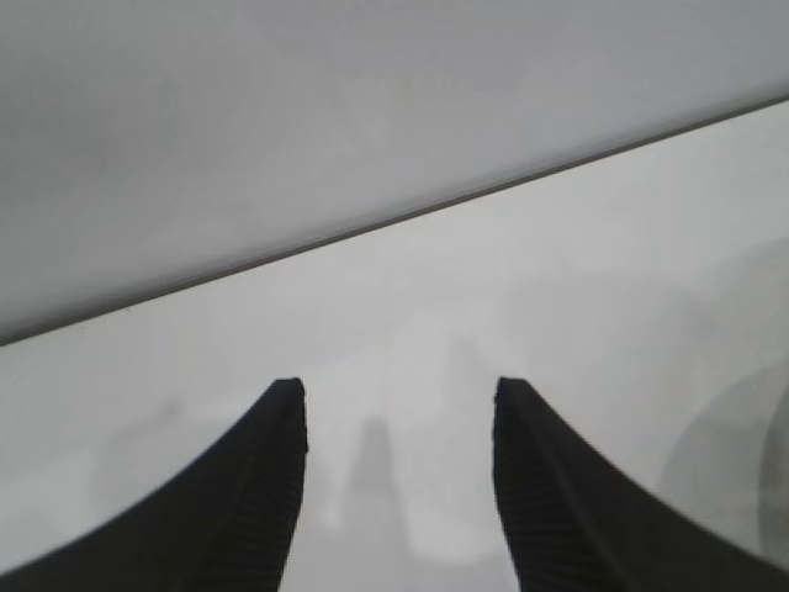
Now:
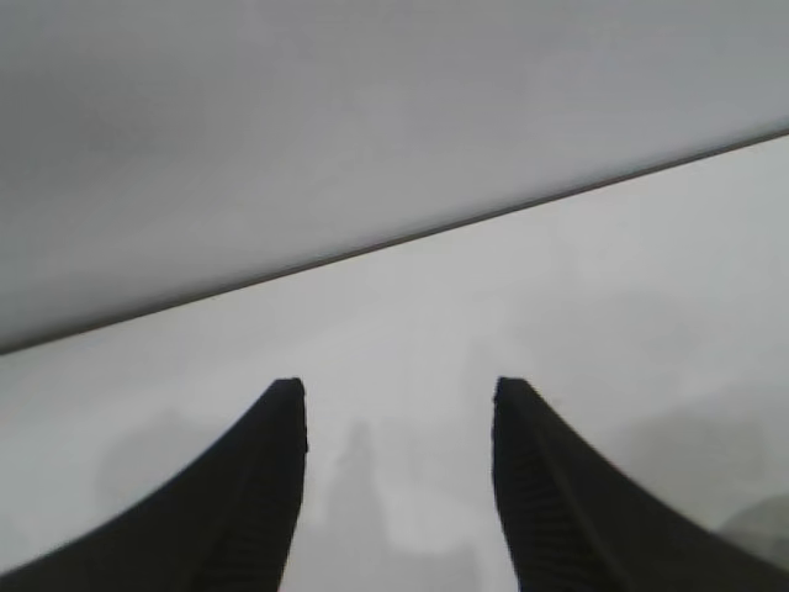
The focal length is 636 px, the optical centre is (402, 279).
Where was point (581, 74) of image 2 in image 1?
[532, 39]
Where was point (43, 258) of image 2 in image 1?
out of view
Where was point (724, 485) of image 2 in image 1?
[711, 497]
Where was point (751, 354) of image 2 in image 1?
[737, 349]
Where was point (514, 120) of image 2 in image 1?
[460, 95]
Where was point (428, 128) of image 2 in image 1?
[359, 107]
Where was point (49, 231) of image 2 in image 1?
out of view
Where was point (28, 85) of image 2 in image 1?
out of view
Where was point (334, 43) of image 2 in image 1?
out of view
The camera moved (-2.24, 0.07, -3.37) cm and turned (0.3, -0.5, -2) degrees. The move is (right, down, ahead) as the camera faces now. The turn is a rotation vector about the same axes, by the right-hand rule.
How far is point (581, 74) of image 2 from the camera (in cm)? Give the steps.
Same point in image 1: (532, 39)
Lens distortion: small
With the camera's turn undone = (532, 39) rotated by (-0.3, 0.5, 2) degrees = (546, 47)
Disparity in x = 546 - 581 = -35 px
Pixels from centre = 546 - 402 = 144 px
Depth = (focal length × move right - pixels from centre × move ahead) / disparity = (636 × (-2.24) - 144 × (-3.37)) / (-35) = (-1424.64 - (-485.28)) / (-35) = -939.36 / (-35) = 26.8 cm
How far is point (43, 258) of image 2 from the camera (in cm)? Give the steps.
Same point in image 1: out of view, so can't triangulate
Depth ≈ 25.5 cm
